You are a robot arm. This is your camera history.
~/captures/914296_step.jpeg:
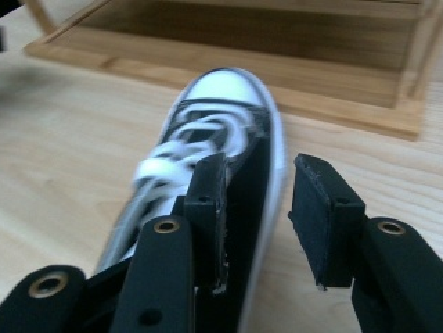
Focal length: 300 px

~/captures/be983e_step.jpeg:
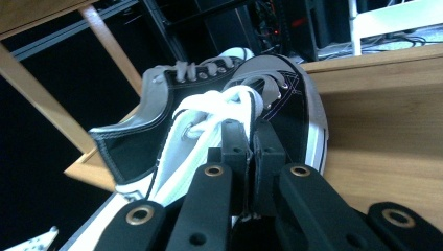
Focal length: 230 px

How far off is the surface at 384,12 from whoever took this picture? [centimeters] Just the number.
126.1

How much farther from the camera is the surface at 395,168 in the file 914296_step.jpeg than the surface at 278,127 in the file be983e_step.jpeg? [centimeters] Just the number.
6.5

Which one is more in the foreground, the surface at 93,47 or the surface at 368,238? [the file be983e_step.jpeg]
surface at 368,238

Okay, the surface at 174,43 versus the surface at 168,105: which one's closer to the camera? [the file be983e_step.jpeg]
surface at 168,105

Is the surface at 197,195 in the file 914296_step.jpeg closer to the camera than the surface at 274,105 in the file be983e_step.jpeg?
yep

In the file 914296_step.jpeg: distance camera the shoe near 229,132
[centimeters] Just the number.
17.7

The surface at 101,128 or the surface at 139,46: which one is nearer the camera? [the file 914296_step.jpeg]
surface at 101,128

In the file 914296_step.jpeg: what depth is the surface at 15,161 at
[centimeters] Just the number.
27.3

